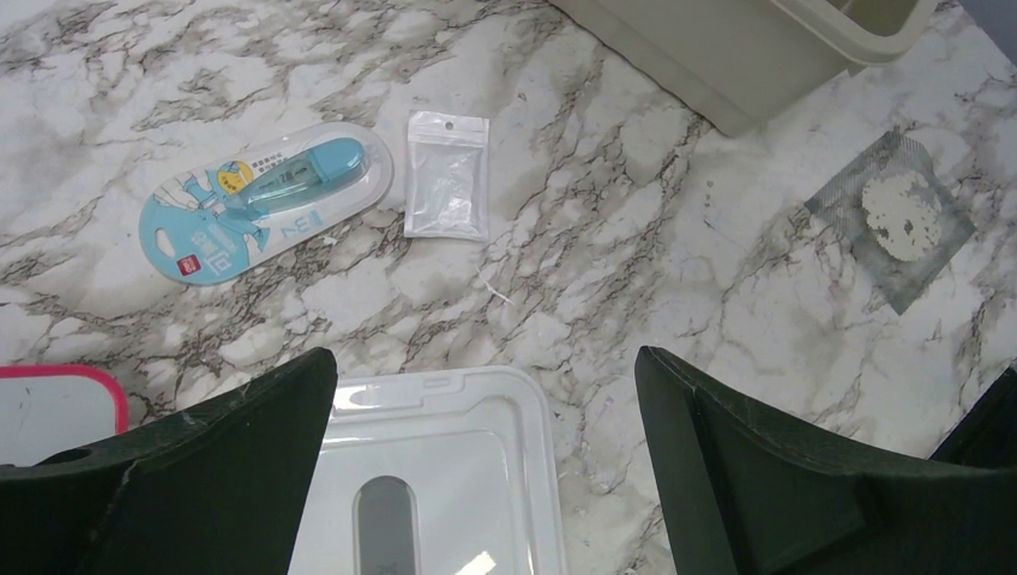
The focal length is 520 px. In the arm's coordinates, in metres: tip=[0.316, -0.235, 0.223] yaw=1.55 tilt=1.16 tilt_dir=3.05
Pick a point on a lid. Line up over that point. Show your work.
Lid: pixel (432, 496)
Where the gripper would land: (448, 405)
Gap right in the picture ≈ -0.008 m
Gap up in the picture ≈ -0.054 m
Picture right, in the arm's axes = (cos(yaw), sin(yaw)) = (cos(1.55), sin(1.55)) = (0.021, 1.000)
Picture up, in the arm's axes = (-sin(yaw), cos(yaw)) = (-1.000, 0.021)
Move = gap right × picture right + gap up × picture up = -0.008 × (0.021, 1.000) + (-0.054) × (-1.000, 0.021) = (0.054, -0.009) m
Goal = tip + move = (0.316, -0.235) + (0.054, -0.009) = (0.370, -0.244) m
Length of the move = √(0.054² + (-0.009)²) = 0.055 m
Lined up before moving (within 0.02 m)? 0.055 ≥ 0.02, so no
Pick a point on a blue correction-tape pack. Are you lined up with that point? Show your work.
Blue correction-tape pack: pixel (234, 210)
Where the gripper would land: (448, 405)
Gap right in the picture ≈ -0.147 m
Gap up in the picture ≈ 0.126 m
Picture right, in the arm's axes = (cos(yaw), sin(yaw)) = (cos(1.55), sin(1.55)) = (0.021, 1.000)
Picture up, in the arm's axes = (-sin(yaw), cos(yaw)) = (-1.000, 0.021)
Move = gap right × picture right + gap up × picture up = -0.147 × (0.021, 1.000) + 0.126 × (-1.000, 0.021) = (-0.129, -0.144) m
Goal = tip + move = (0.316, -0.235) + (-0.129, -0.144) = (0.187, -0.379) m
Length of the move = √((-0.129)² + (-0.144)²) = 0.193 m
Lined up (within 0.02 m)? 0.193 ≥ 0.02, so no
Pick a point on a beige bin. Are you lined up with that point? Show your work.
Beige bin: pixel (739, 54)
Where the gripper would land: (448, 405)
Gap right in the picture ≈ 0.182 m
Gap up in the picture ≈ 0.229 m
Picture right, in the arm's axes = (cos(yaw), sin(yaw)) = (cos(1.55), sin(1.55)) = (0.021, 1.000)
Picture up, in the arm's axes = (-sin(yaw), cos(yaw)) = (-1.000, 0.021)
Move = gap right × picture right + gap up × picture up = 0.182 × (0.021, 1.000) + 0.229 × (-1.000, 0.021) = (-0.225, 0.187) m
Goal = tip + move = (0.316, -0.235) + (-0.225, 0.187) = (0.091, -0.048) m
Length of the move = √((-0.225)² + 0.187²) = 0.293 m
Lined up (within 0.02 m)? 0.293 ≥ 0.02, so no
